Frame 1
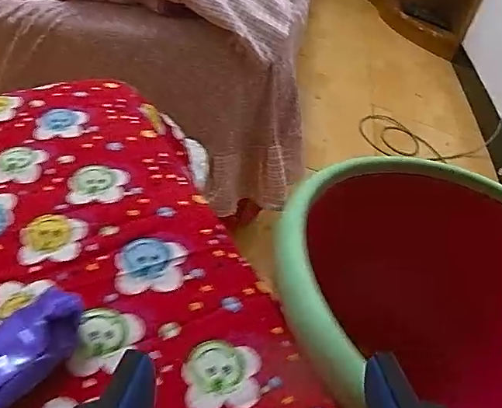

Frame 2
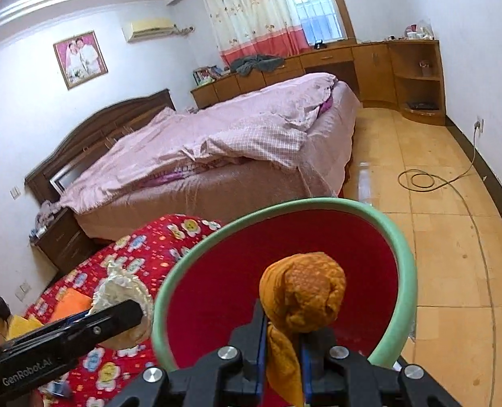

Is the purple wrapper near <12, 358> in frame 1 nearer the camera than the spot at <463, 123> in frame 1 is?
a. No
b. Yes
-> b
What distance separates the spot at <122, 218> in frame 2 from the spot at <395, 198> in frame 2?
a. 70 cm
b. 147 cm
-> b
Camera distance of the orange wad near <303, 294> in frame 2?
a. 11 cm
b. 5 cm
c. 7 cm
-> c
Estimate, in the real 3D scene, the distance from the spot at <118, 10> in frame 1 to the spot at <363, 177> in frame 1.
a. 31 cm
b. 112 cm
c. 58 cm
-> c
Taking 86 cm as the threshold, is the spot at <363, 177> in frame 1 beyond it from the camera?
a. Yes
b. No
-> b
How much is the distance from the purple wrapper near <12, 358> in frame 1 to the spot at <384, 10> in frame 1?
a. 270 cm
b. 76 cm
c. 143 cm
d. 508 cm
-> a
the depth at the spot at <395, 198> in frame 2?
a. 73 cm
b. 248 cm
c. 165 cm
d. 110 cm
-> d
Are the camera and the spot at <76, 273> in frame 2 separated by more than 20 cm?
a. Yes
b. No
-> a
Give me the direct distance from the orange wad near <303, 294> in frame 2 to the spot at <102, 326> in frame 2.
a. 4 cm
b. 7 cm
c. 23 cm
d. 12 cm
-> d
